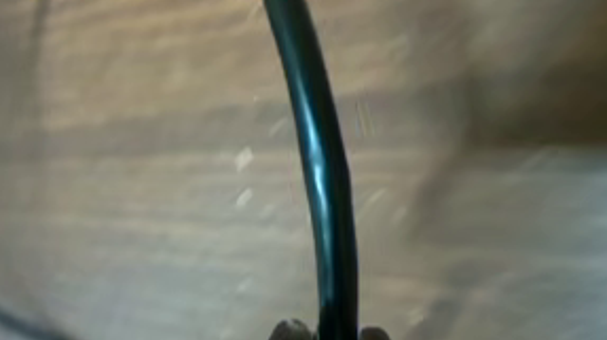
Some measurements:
Query: Please report the distance between the lens and the spot at pixel (278, 277). Use inches. Answer in a sentence.
Result: Along the camera's viewing axis, the spot at pixel (278, 277) is 6.5 in out.
Query: What's the camera depth reading for the spot at pixel (201, 262)? Use inches. Answer in a sentence.
Result: From the lens, the spot at pixel (201, 262) is about 7.2 in away.
Query: Please tell me the depth of the spot at pixel (424, 81) as seen from the camera. Use inches. Answer in a sentence.
Result: Measured from the camera, the spot at pixel (424, 81) is 4.4 in away.
Query: how far between the spot at pixel (424, 81) and the spot at pixel (337, 258)
Use inches. Answer in a sentence.
Result: In the real scene, the spot at pixel (424, 81) and the spot at pixel (337, 258) are separated by 1.5 in, point to point.
Query: Find how much deeper the spot at pixel (155, 319) is than the spot at pixel (233, 269) in this image. Use inches. Answer in a sentence.
Result: The spot at pixel (155, 319) is farther from the camera than the spot at pixel (233, 269) by 1.6 in.
Query: The spot at pixel (337, 258) — depth? Use inches. Answer in a sentence.
Result: From the viewpoint of this photo, the spot at pixel (337, 258) is 3.5 in away.
Query: What's the z-distance of the spot at pixel (569, 216) from the camera? Use inches. Answer in a sentence.
Result: The spot at pixel (569, 216) appears at a camera distance of 4.3 in.
